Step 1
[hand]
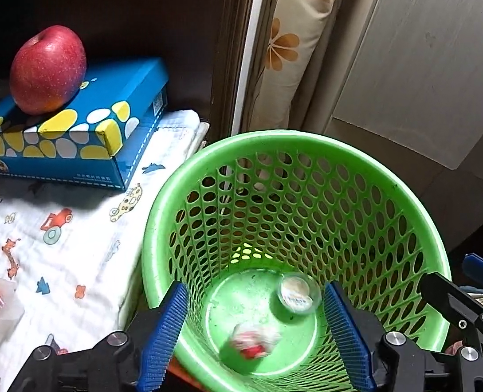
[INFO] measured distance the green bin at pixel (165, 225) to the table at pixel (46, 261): 14 cm
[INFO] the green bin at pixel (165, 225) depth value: 19 cm
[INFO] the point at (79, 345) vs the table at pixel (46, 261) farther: the table at pixel (46, 261)
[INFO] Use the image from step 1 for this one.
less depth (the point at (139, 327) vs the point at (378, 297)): the point at (139, 327)
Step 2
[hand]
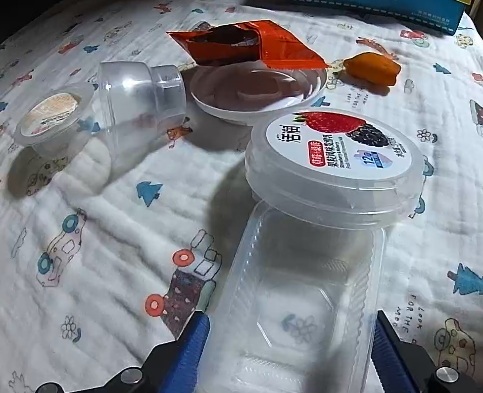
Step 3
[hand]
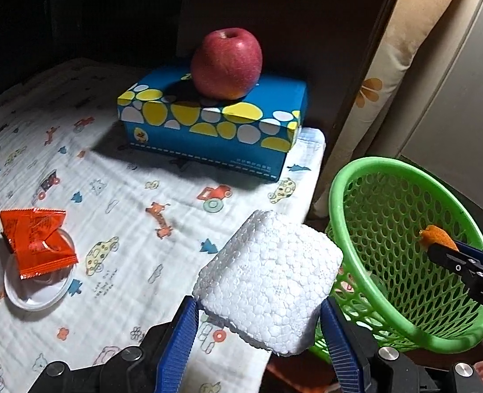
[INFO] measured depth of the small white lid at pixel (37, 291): 20 cm
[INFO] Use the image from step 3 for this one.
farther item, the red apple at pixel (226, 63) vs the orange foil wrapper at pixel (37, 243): the red apple
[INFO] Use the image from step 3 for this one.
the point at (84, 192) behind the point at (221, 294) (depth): 20 cm
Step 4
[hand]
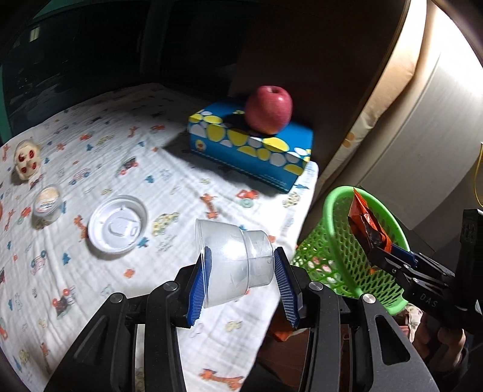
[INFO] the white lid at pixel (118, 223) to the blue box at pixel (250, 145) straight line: 24 cm
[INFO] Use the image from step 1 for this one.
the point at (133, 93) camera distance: 24 cm
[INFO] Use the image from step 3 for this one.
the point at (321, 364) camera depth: 42 cm
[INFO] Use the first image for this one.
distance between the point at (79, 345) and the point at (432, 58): 66 cm
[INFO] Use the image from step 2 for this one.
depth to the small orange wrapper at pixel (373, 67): 21 cm
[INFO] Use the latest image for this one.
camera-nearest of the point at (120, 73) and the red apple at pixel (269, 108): the red apple at pixel (269, 108)
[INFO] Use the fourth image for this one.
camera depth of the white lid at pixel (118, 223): 23 cm
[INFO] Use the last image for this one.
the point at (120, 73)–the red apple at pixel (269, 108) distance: 64 cm
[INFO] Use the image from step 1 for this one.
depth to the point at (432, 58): 38 cm
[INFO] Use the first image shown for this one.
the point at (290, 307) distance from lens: 37 cm
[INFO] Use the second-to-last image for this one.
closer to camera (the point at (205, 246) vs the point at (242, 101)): the point at (205, 246)
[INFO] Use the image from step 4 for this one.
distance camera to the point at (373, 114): 49 cm
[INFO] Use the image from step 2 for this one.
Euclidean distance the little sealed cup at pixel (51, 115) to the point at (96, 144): 4 cm
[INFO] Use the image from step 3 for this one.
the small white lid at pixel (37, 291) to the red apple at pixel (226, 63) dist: 30 cm
